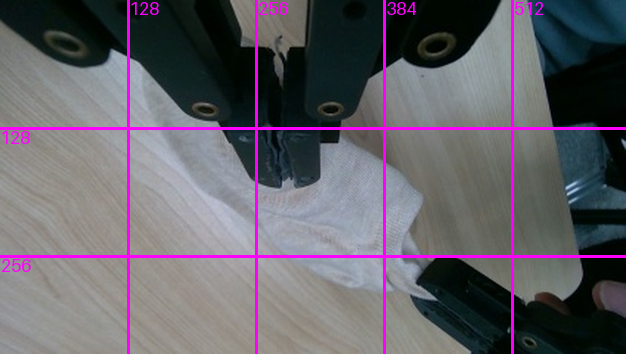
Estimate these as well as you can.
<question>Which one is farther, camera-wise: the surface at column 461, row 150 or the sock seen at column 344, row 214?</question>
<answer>surface at column 461, row 150</answer>
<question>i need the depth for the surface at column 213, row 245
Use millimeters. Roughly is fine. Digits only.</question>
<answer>216</answer>
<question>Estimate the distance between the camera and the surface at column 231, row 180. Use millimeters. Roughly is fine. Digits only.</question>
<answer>158</answer>
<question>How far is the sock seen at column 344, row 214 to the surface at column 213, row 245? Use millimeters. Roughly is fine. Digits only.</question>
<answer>108</answer>
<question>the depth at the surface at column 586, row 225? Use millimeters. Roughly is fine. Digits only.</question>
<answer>1082</answer>
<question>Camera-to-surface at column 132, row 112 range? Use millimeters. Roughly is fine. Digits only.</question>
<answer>175</answer>
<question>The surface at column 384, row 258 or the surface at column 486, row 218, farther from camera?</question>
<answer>surface at column 486, row 218</answer>
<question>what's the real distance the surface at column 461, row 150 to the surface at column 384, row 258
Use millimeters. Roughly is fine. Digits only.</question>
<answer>115</answer>
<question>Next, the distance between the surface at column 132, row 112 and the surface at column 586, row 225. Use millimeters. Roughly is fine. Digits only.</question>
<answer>1385</answer>
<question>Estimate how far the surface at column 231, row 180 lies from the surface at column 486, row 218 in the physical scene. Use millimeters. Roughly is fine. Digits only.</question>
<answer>205</answer>
